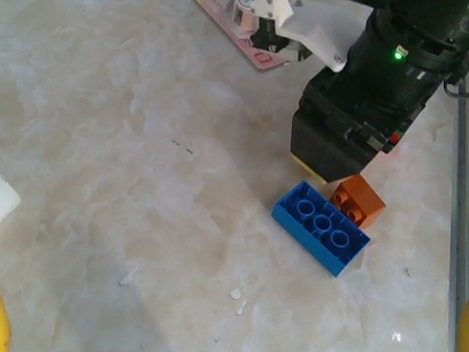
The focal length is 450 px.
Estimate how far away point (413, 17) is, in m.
0.239
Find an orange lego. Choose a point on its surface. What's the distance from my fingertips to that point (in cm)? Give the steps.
Where the fingertips would meet: pixel (233, 319), depth: about 9.4 cm
Orange lego: pixel (353, 197), depth: about 32.3 cm
Forward = object depth - fingertip depth = 32.3 - 9.4 = 22.9 cm
Right of the fingertips: about 8.8 cm
Down from the fingertips: about -0.4 cm
Total distance = sqrt(forward^2 + right^2 + down^2) = sqrt(22.9^2 + 8.8^2 + (-0.4)^2) = 24.5 cm
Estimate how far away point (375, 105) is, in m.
0.281
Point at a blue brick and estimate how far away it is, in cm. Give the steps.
Location: (324, 231)
Edge pixels: (287, 196), (353, 258)
Span in the image = sqrt((353 - 287)^2 + (258 - 196)^2) = 91 px
Physical span: about 6.4 cm
Distance from the camera = focal length * physical span / span in the image = 450 * 6.4 / 91 = 31.6 cm
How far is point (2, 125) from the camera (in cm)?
35.9
